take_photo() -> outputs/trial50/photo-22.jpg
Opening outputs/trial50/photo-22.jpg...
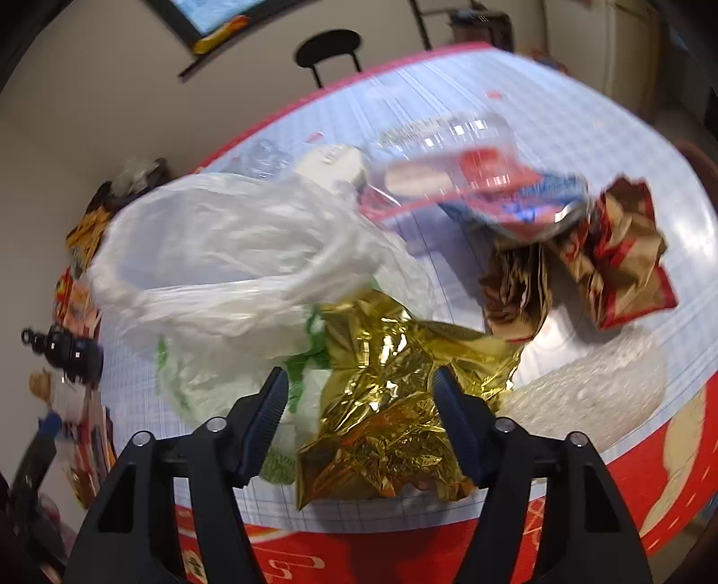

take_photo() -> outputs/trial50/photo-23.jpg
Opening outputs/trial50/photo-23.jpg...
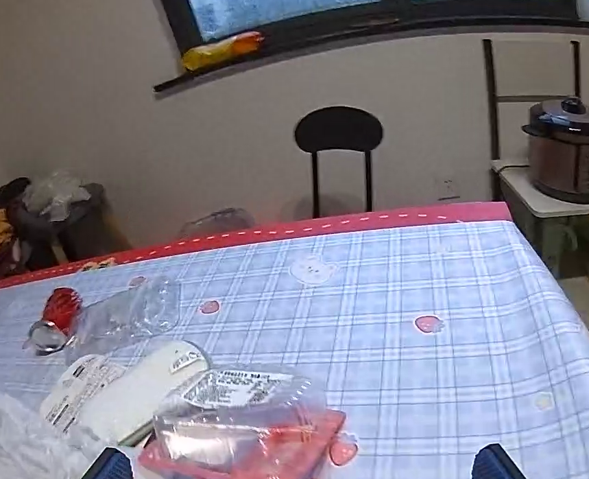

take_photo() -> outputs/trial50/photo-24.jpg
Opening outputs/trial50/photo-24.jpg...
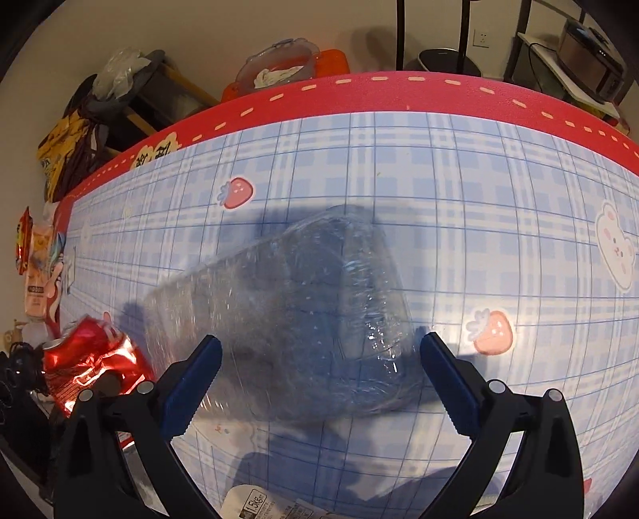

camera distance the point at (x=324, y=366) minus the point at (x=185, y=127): -7.2 cm.
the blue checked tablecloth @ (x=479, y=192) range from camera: 11.5 cm.
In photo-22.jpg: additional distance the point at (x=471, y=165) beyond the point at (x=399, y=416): 6.6 cm.
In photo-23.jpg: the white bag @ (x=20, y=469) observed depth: 21.5 cm.
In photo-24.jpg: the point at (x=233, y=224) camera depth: 15.9 cm.
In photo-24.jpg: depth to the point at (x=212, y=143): 18.0 cm.
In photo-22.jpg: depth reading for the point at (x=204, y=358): 14.7 cm.
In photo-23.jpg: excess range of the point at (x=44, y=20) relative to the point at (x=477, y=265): 72.0 cm.
